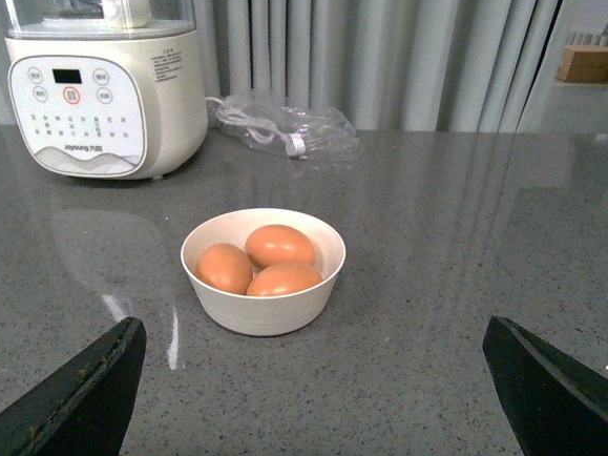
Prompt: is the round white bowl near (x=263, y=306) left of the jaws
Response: Yes

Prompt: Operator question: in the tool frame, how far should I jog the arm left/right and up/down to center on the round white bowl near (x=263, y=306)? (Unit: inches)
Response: left 0.6 / down 3.9

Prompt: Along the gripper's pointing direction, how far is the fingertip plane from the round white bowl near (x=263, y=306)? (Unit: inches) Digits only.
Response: 5.1

